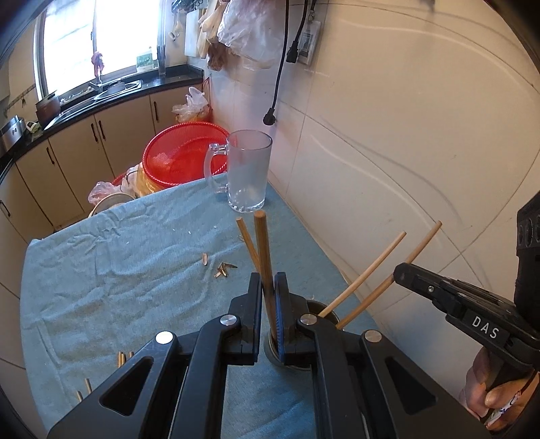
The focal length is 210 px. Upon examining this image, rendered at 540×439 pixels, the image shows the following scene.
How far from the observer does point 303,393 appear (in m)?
0.221

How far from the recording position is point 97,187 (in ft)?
2.003

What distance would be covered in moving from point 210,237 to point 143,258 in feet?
0.441

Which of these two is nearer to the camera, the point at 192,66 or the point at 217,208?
the point at 217,208

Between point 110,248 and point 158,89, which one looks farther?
point 158,89

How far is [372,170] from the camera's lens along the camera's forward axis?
1.154ft

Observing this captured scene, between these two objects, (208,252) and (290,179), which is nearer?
(208,252)

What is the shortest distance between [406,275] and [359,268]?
358 mm

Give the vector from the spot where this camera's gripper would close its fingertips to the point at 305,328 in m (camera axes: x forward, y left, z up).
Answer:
(-0.059, -0.015, -0.005)

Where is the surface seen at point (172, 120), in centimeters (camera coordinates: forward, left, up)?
(110.1, 60.8, 67.0)

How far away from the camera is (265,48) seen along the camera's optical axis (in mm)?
382

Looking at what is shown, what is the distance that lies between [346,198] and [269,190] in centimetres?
17.8

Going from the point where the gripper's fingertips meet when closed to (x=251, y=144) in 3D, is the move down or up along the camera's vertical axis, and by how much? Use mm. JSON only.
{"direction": "up", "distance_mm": 183}

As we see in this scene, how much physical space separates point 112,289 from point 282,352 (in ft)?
1.155

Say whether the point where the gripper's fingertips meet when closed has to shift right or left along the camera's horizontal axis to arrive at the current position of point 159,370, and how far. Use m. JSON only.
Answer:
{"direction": "left", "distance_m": 0.034}

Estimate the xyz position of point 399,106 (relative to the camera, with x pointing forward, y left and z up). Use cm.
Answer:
(24.8, -21.5, 19.5)

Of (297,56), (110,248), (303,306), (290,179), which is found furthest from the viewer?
(290,179)

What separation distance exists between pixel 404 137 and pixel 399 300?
0.340 meters

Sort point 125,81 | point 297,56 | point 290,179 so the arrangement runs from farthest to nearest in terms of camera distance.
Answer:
point 125,81 > point 290,179 > point 297,56

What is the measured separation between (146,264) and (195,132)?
2.079 ft

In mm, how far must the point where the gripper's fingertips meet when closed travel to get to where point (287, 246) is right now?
257

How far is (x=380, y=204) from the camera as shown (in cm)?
36.2

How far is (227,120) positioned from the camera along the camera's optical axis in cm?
87.4

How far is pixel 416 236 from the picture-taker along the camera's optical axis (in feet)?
0.999

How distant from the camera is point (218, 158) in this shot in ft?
2.503

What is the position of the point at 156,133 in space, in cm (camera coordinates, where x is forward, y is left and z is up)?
(110.1, 72.1, 59.3)

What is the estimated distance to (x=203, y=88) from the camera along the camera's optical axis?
1.012m
